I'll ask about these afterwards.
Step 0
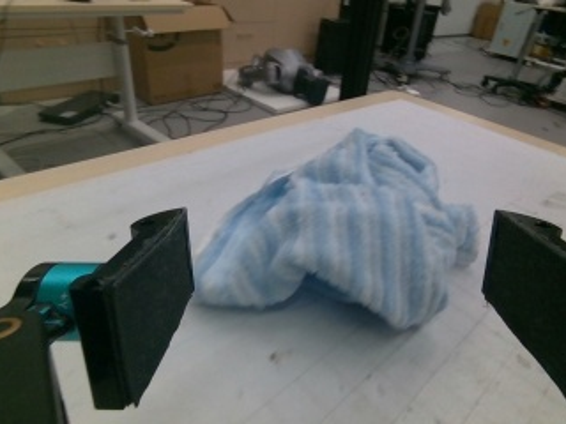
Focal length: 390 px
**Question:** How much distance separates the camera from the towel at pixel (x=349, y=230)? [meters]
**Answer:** 0.21 meters

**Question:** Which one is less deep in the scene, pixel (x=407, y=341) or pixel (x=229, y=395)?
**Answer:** pixel (x=229, y=395)

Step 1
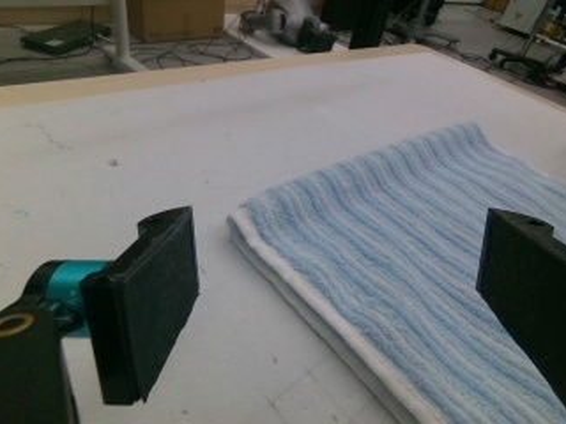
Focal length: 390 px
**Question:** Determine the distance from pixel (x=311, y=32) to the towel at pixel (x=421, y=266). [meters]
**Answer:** 2.34 meters

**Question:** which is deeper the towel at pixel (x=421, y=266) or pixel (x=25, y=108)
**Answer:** pixel (x=25, y=108)

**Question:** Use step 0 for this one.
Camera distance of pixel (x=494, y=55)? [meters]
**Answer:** 3.97 meters

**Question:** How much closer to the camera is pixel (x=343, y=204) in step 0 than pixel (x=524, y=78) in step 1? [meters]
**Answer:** 2.69 meters

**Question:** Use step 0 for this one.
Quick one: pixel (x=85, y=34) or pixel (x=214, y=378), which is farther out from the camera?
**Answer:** pixel (x=85, y=34)

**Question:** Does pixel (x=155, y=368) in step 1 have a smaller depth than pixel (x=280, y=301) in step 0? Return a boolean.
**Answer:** true

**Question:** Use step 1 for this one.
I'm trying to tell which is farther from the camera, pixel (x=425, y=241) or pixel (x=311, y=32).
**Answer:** pixel (x=311, y=32)

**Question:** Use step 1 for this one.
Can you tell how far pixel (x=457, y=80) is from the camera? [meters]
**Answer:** 0.50 meters

